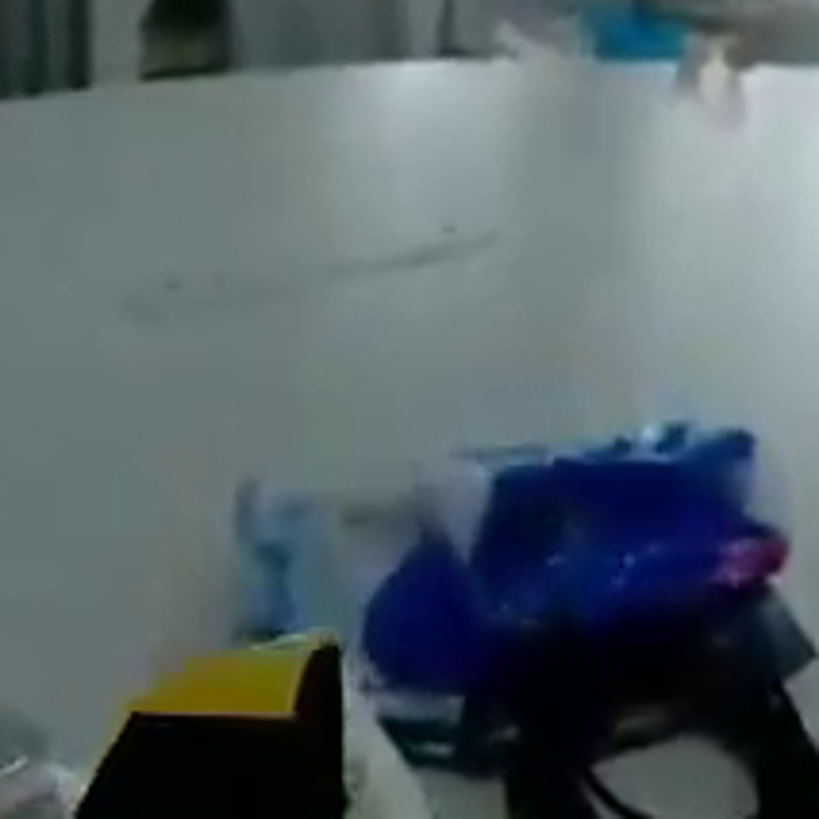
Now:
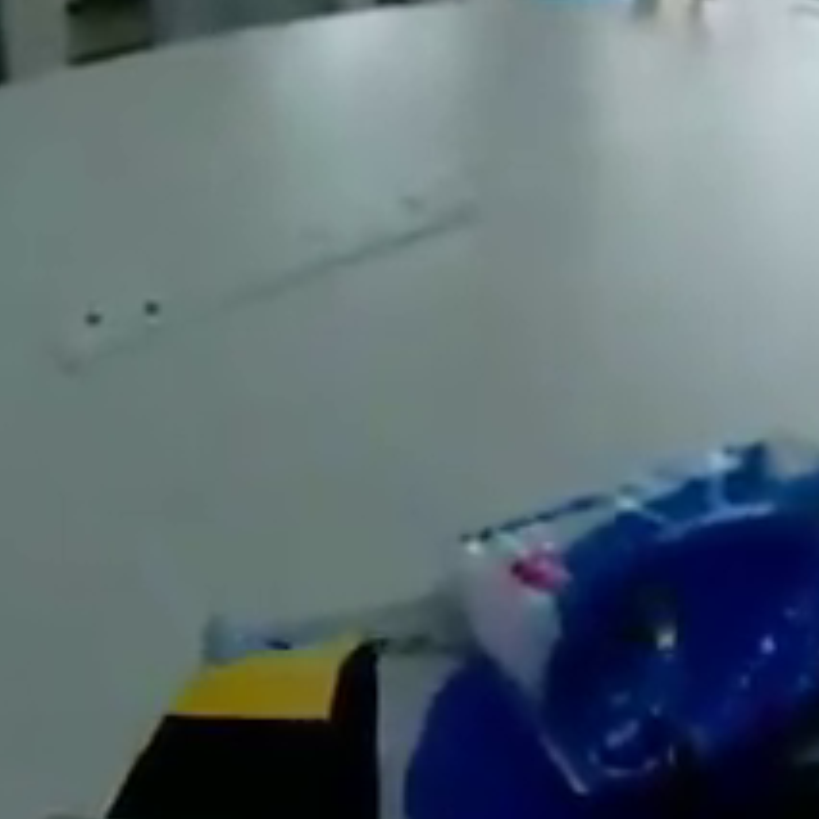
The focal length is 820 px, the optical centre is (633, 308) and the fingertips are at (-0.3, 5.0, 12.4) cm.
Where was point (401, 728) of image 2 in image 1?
[367, 582]
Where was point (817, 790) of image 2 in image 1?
[676, 663]
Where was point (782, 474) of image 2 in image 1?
[692, 439]
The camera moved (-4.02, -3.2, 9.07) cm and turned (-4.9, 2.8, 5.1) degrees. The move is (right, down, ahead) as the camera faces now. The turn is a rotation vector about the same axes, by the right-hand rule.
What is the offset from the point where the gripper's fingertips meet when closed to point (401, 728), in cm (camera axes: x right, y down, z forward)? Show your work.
In image 1: (367, 582)
Lens distortion: too large to triangulate
Estimated depth ≈ 20.7 cm
Right of the camera ≈ -6.7 cm
Down from the camera ≈ 12.1 cm
From the fingertips = (right, down, depth) − fingertips = (-6.7, 12.1, 20.7) − (-0.3, 5.0, 12.4) = (-6.4, 7.1, 8.3) cm
If I closed now, would that point be between the fingertips? no
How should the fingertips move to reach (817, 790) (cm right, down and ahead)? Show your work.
In image 1: (676, 663)
Lens distortion: too large to triangulate
Estimated depth ≈ 19.8 cm
Right of the camera ≈ 5.2 cm
Down from the camera ≈ 13.6 cm
From the fingertips = (right, down, depth) − fingertips = (5.2, 13.6, 19.8) − (-0.3, 5.0, 12.4) = (5.5, 8.6, 7.4) cm
If I closed now, would that point be between the fingertips? no
